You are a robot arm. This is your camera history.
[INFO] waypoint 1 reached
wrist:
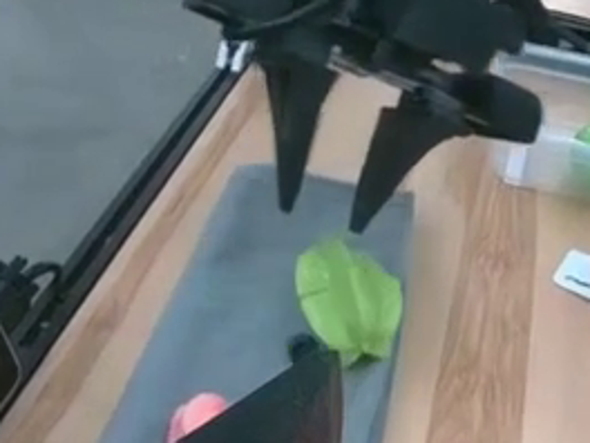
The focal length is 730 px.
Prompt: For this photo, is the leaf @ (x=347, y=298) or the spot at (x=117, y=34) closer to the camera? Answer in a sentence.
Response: Looking at the leaf @ (x=347, y=298) and the spot at (x=117, y=34), the camera sits closer to the leaf @ (x=347, y=298).

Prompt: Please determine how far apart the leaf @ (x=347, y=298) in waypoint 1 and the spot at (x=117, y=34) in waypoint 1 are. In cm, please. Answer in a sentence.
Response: The spot at (x=117, y=34) in waypoint 1 lies at a distance from the leaf @ (x=347, y=298) in waypoint 1 of about 207.3cm.

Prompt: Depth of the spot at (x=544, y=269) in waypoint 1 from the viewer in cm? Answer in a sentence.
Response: The depth of the spot at (x=544, y=269) in waypoint 1 is 42.5cm.

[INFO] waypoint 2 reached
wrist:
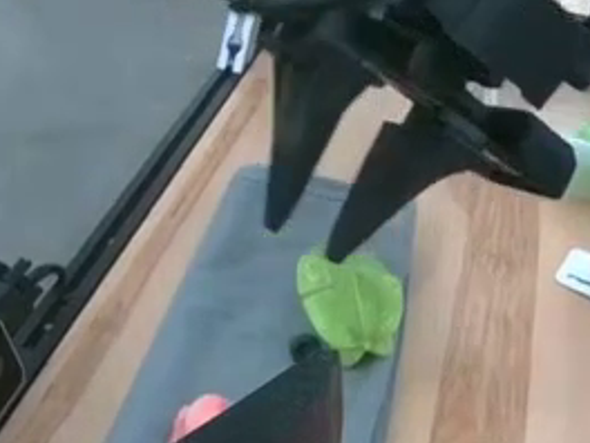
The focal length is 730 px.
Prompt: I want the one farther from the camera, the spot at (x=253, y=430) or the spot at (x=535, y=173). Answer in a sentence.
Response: Of the spot at (x=253, y=430) and the spot at (x=535, y=173), the one with the larger depth is the spot at (x=535, y=173).

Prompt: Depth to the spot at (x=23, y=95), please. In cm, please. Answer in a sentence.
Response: From where the picture was taken, the spot at (x=23, y=95) is about 203.2cm away.

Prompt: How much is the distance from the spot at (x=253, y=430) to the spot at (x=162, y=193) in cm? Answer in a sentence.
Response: Taking depth into account, the spot at (x=253, y=430) and the spot at (x=162, y=193) are 39.7cm apart.

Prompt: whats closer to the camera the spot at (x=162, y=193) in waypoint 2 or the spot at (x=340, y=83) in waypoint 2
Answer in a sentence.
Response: Between the spot at (x=162, y=193) in waypoint 2 and the spot at (x=340, y=83) in waypoint 2, the one that comes first in depth is the spot at (x=340, y=83) in waypoint 2.

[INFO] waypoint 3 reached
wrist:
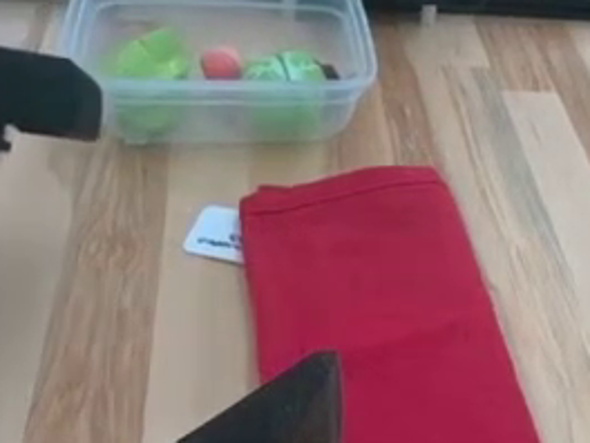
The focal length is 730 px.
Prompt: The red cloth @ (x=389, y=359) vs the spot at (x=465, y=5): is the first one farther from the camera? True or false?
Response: False.

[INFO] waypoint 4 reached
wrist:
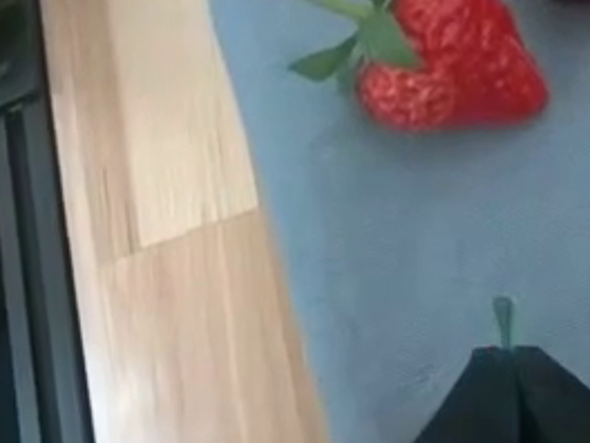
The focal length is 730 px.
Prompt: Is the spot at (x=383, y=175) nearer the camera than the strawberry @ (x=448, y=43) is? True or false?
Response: False.

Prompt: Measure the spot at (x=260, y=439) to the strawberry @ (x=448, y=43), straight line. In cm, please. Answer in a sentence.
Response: As the crow flies, the spot at (x=260, y=439) to the strawberry @ (x=448, y=43) is 8.8cm.

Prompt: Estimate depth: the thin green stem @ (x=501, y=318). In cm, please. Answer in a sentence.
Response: The scene depth at the thin green stem @ (x=501, y=318) is 12.5cm.

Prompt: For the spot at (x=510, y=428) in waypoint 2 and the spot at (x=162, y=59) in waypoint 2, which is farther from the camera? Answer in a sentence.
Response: Comparing the spot at (x=162, y=59) in waypoint 2 and the spot at (x=510, y=428) in waypoint 2, the more distant object is the spot at (x=162, y=59) in waypoint 2.

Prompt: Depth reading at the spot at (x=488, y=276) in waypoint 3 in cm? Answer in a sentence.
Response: Seen from the camera, the spot at (x=488, y=276) in waypoint 3 lies at a depth of 38.3cm.

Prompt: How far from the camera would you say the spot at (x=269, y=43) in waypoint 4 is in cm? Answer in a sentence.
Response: The spot at (x=269, y=43) in waypoint 4 is at a depth of 16.0cm.

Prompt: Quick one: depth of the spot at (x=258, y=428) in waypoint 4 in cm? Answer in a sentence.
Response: Seen from the camera, the spot at (x=258, y=428) in waypoint 4 lies at a depth of 15.4cm.

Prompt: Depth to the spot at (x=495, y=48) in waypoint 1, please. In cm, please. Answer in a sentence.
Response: In camera coordinates, the spot at (x=495, y=48) in waypoint 1 has a depth of 30.8cm.

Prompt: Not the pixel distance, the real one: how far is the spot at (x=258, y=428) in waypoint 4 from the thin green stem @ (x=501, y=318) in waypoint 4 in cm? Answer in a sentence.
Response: The straight-line distance between the spot at (x=258, y=428) in waypoint 4 and the thin green stem @ (x=501, y=318) in waypoint 4 is 5.9cm.

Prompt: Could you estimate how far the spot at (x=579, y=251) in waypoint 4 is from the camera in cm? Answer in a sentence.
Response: The distance between the lens and the spot at (x=579, y=251) in waypoint 4 is 12.0cm.

